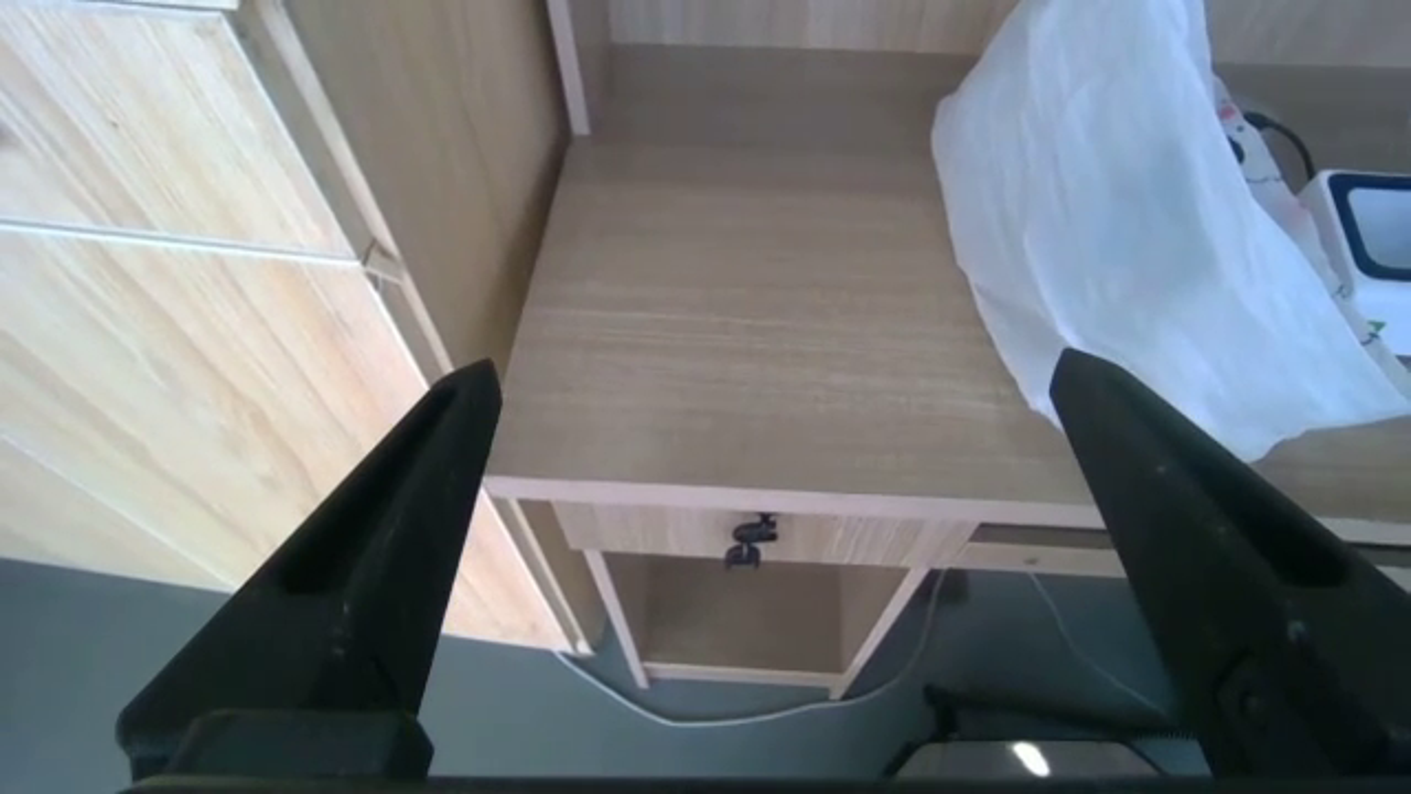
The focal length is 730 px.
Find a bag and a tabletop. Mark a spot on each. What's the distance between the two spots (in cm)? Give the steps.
Bag: at (1123, 199), depth ≈ 38.9 cm
Tabletop: at (750, 331), depth ≈ 49.0 cm
Difference across the image ≈ 20.3 cm
Depth difference = 49.0 − 38.9 = 10.1 cm
Total distance = √(difference across the image² + depth difference²) = √(20.3² + 10.1²) = 22.7 cm
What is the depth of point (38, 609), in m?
1.171
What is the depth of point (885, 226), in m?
0.552
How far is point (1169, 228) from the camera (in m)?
0.372
